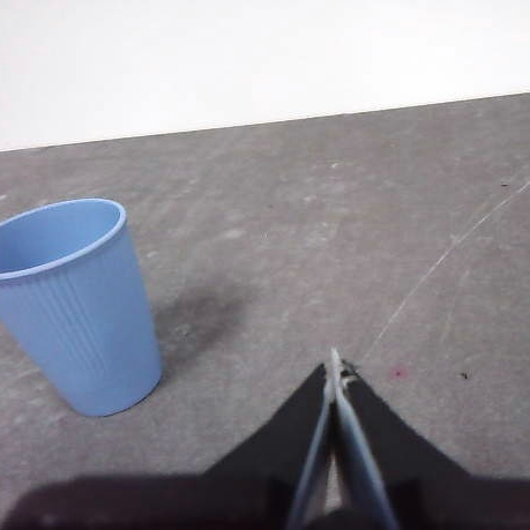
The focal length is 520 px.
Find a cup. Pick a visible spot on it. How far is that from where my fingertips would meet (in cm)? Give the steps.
Where the fingertips would meet: at (334, 375), depth ≈ 13.4 cm
Cup: at (54, 268), depth ≈ 24.1 cm
Forward = object depth - fingertip depth = 24.1 - 13.4 = 10.7 cm
Right of the fingertips ≈ -12.9 cm
Down from the fingertips ≈ -2.9 cm
Total distance = √(forward² + right² + down²) = √(10.7² + (-12.9)² + (-2.9)²) = 17.0 cm
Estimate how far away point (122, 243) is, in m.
0.269
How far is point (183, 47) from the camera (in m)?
0.683
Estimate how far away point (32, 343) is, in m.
0.266
